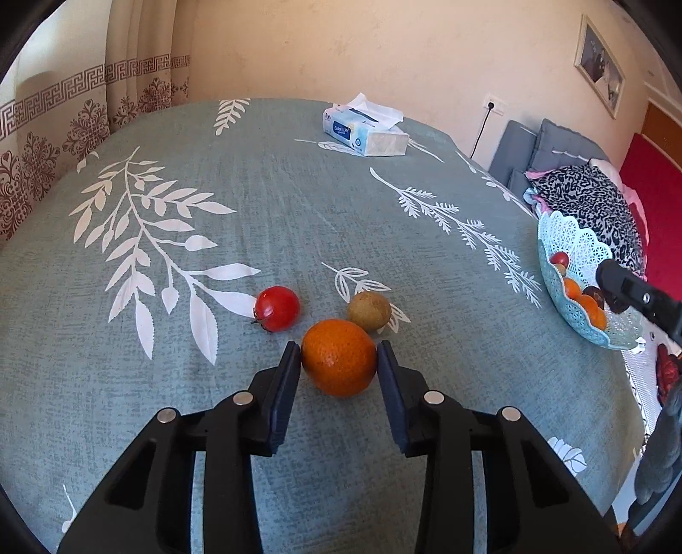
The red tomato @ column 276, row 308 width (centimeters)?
2.8 centimeters
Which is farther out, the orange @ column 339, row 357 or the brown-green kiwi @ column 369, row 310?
the brown-green kiwi
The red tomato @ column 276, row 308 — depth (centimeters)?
14.8 centimeters
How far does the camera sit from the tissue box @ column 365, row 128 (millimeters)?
335 millimeters
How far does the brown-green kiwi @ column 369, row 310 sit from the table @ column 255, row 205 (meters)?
0.158 meters
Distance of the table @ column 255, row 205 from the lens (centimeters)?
24.0 centimeters
